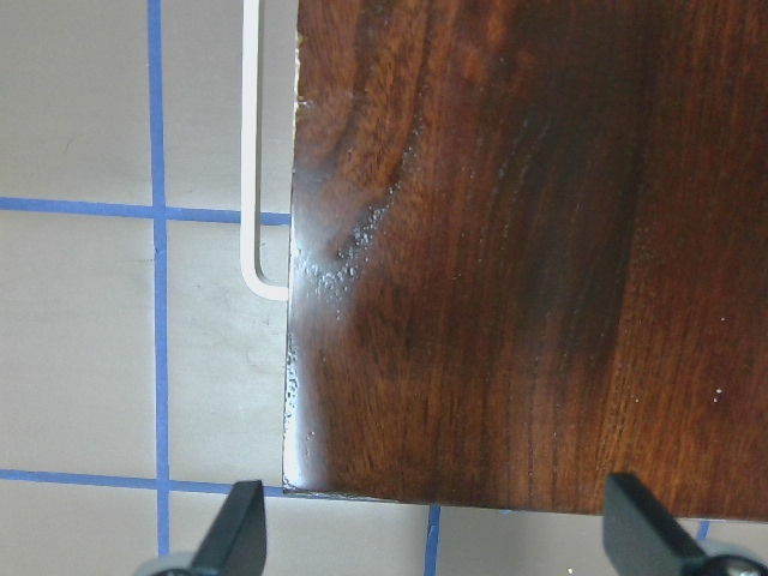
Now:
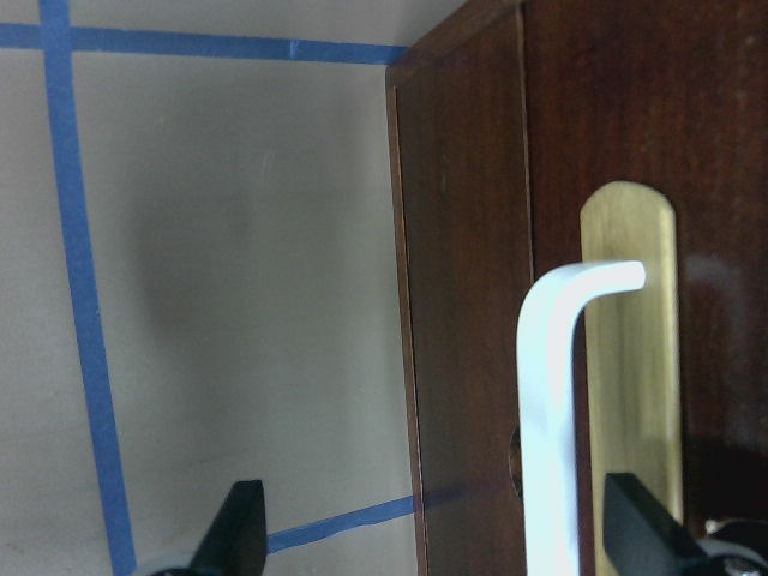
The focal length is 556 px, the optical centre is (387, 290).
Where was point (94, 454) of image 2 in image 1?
[150, 132]
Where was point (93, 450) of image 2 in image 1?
[150, 129]
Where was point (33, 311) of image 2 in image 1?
[129, 42]
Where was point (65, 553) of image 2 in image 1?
[131, 184]
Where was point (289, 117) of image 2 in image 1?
out of view
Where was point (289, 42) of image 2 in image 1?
out of view
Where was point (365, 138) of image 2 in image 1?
out of view
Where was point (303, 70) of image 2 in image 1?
out of view
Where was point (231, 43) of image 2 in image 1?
out of view
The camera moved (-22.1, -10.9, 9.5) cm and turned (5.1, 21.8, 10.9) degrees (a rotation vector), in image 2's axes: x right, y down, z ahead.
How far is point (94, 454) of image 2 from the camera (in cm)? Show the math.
Same point in image 1: (150, 132)
Lens distortion: small
Corrected for the turn = (150, 132) rotated by (-5.1, -21.8, -10.9) degrees = (-188, 230)
Shift in x = -188 - 94 = -282 px
Pixels from centre = -188 - 387 = -575 px
Depth = (focal length × move right - pixels from centre × move ahead) / shift = (556 × (-22.1) - (-575) × 9.5) / (-282) = (-12287.6 - (-5462.5)) / (-282) = -6825.1 / (-282) = 24.2 cm
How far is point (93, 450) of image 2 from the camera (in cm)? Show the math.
Same point in image 1: (150, 129)
Lens distortion: small
Corrected for the turn = (150, 129) rotated by (-5.1, -21.8, -10.9) degrees = (-189, 226)
Shift in x = -189 - 93 = -282 px
Pixels from centre = -189 - 387 = -576 px
Depth = (focal length × move right - pixels from centre × move ahead) / shift = (556 × (-22.1) - (-576) × 9.5) / (-282) = (-12287.6 - (-5472)) / (-282) = -6815.6 / (-282) = 24.2 cm
